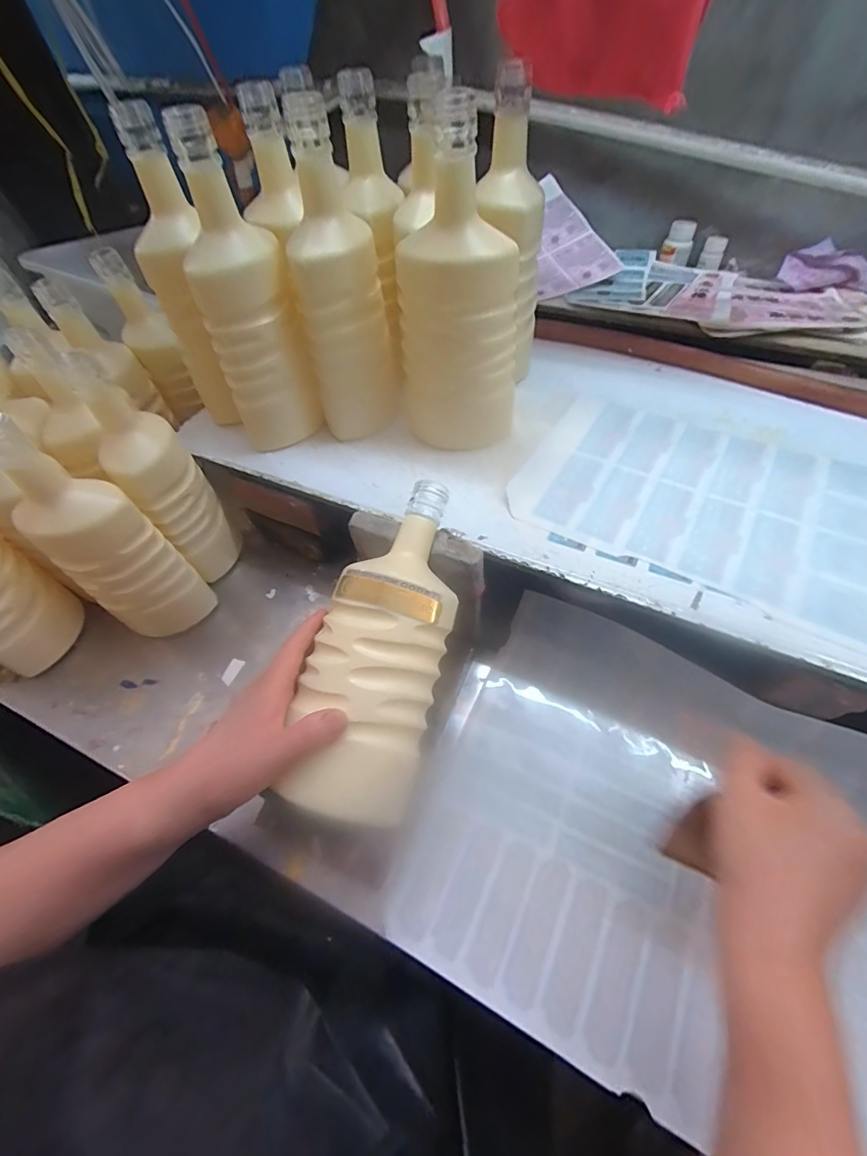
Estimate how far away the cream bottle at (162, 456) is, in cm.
46.7
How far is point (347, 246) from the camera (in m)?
0.383
